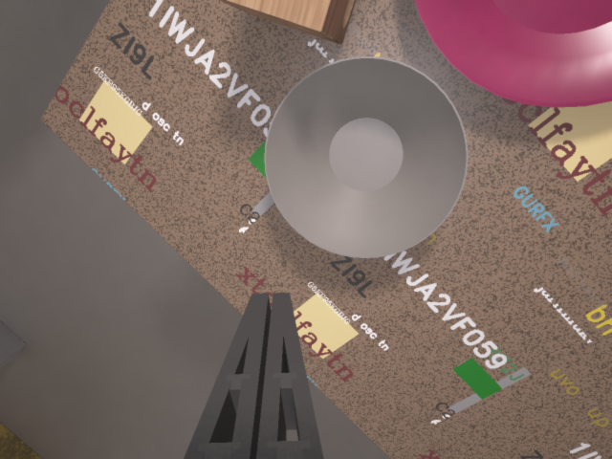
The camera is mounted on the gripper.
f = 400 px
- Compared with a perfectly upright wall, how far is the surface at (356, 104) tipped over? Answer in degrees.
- 46 deg
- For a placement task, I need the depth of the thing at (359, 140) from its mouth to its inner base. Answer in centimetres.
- 3.8cm
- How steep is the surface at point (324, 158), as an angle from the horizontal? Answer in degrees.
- 43 deg
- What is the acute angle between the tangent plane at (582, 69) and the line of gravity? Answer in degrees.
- 60 deg
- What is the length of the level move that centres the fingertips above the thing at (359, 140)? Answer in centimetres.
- 0.5cm
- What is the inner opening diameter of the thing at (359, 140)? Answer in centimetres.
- 12.4cm
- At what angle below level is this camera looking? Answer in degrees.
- 66 deg
